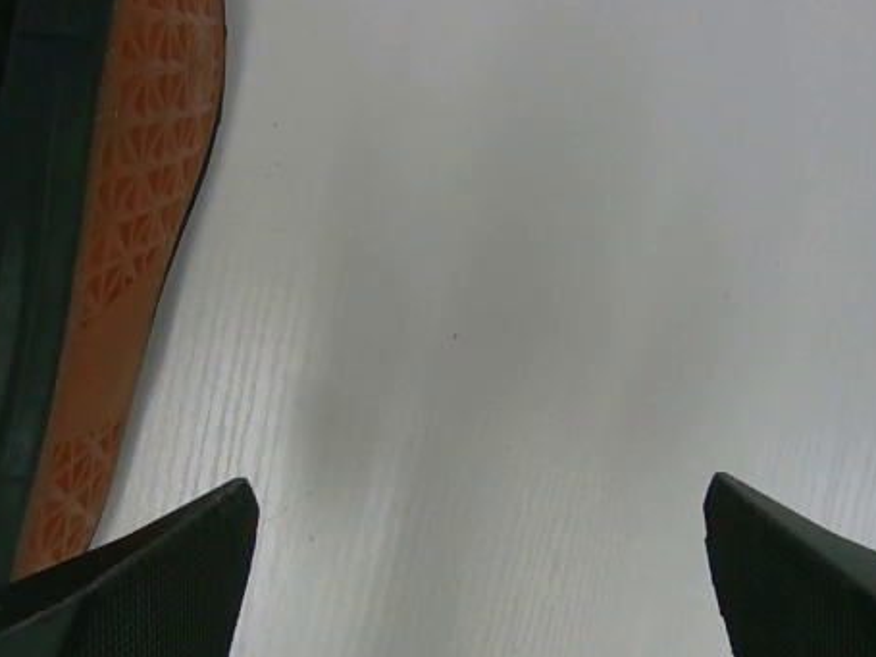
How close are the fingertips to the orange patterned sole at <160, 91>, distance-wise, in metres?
0.153 m
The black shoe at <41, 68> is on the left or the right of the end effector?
left
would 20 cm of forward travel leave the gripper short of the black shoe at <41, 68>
nope
